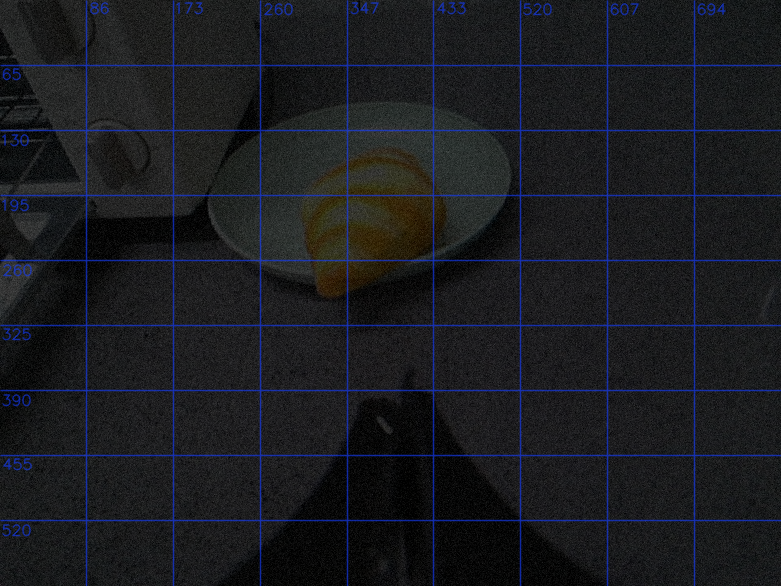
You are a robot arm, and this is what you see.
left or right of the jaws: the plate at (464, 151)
right
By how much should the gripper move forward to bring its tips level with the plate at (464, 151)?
33.2 cm
